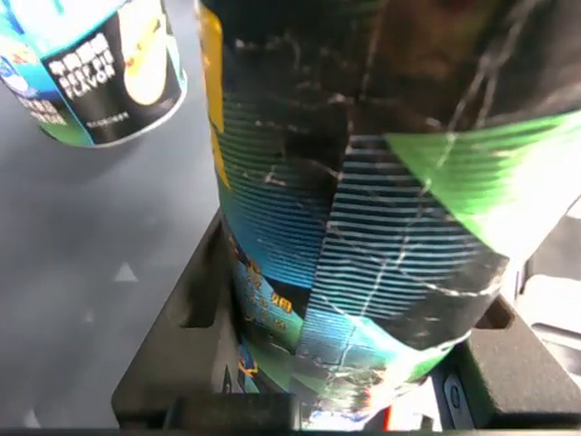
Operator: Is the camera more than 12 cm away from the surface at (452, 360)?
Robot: no
